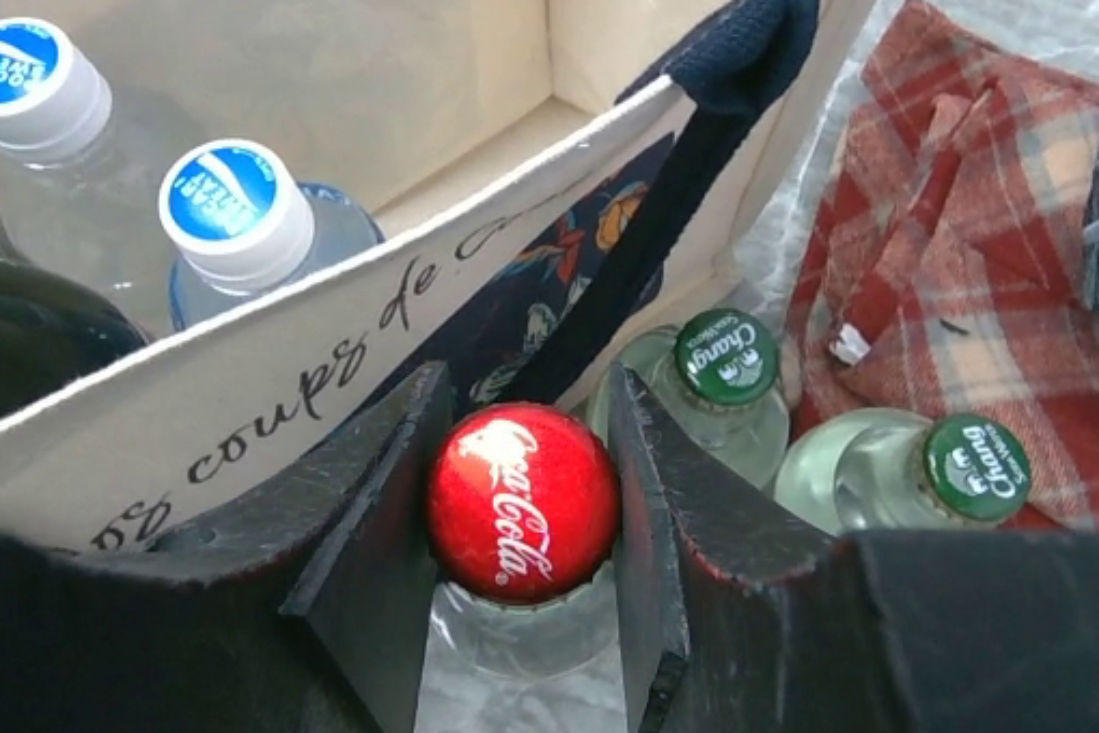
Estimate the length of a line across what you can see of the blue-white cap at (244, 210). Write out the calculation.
Actual size ≈ 2.8 cm
Edge pixels: (182, 252), (291, 179)
Size in pixels = sqrt((291 - 182)^2 + (252 - 179)^2) = 131 px
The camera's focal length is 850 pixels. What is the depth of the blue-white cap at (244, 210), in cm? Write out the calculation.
Distance = focal length * actual size / size in pixels = 850 * 2.8 / 131 = 18.2 cm
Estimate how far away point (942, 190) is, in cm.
40.3
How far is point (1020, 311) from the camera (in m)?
0.38
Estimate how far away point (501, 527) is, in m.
0.12
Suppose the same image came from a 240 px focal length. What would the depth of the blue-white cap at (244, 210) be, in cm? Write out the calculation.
Distance = focal length * actual size / size in pixels = 240 * 2.8 / 131 = 5.1 cm
